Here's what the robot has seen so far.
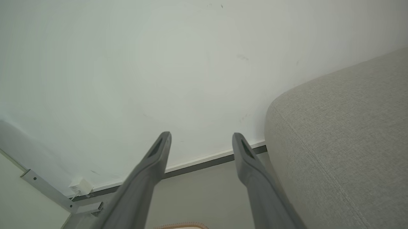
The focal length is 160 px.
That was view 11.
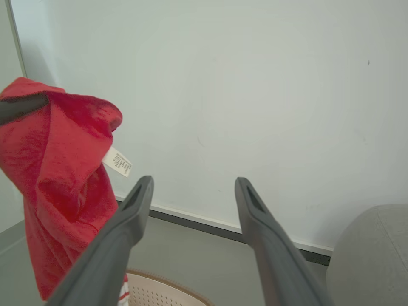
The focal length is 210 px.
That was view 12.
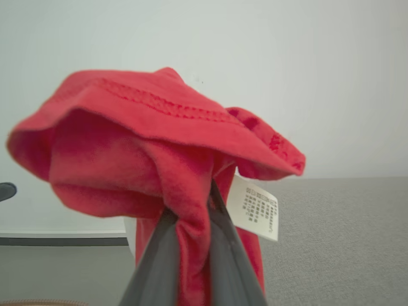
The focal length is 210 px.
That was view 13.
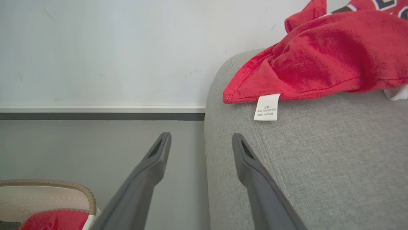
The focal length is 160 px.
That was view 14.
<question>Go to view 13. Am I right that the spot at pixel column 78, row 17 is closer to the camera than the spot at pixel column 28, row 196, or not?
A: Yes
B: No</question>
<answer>A</answer>
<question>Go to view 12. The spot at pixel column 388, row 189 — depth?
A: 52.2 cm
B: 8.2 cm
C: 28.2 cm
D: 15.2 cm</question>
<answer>A</answer>
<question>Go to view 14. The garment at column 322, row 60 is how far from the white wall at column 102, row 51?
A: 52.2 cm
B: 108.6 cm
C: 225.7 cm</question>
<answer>A</answer>
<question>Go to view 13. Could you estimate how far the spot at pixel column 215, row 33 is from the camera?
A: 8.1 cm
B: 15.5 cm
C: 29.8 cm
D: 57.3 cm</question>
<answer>D</answer>
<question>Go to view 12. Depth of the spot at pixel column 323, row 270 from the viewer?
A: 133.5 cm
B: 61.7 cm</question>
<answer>B</answer>
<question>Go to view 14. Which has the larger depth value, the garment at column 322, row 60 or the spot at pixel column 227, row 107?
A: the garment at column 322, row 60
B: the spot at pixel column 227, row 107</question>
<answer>B</answer>
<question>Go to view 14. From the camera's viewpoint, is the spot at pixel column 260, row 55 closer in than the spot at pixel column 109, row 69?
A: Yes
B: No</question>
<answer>A</answer>
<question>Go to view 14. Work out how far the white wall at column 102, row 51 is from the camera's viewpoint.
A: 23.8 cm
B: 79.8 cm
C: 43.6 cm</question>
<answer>C</answer>
